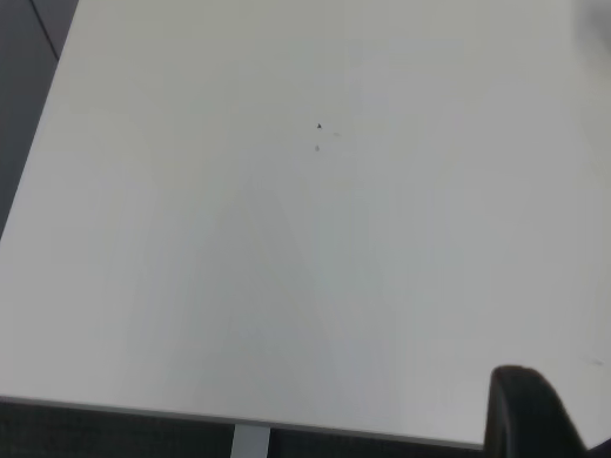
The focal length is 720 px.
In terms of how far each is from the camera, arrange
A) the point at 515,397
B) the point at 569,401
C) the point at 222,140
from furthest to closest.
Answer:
the point at 222,140
the point at 569,401
the point at 515,397

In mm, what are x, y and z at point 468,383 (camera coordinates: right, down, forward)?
(108, 102, 472)

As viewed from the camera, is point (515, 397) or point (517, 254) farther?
point (517, 254)

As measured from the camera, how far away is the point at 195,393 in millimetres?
473

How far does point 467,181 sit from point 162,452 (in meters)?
0.94

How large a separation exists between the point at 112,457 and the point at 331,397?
935 mm

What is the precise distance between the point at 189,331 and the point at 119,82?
223 mm

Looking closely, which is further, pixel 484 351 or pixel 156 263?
pixel 156 263

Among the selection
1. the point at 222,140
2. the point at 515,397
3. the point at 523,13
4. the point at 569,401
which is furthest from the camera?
the point at 523,13

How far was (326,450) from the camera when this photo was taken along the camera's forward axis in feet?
4.17

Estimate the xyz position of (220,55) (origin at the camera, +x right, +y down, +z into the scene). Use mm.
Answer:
(-70, -142, 601)

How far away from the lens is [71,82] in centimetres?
59.0

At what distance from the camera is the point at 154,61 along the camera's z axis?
0.60 metres

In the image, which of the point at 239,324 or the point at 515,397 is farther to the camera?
the point at 239,324

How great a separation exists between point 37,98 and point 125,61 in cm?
59.9

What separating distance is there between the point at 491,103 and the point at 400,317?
19.7 centimetres

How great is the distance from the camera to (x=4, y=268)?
517 millimetres

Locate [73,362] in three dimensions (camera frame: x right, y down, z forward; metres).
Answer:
(-0.155, 0.089, 0.485)

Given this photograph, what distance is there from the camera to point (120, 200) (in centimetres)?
54.1

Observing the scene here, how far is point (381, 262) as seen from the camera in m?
0.51

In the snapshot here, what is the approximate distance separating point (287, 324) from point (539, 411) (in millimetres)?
393

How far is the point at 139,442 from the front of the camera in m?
1.29

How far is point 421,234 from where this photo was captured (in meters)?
0.52
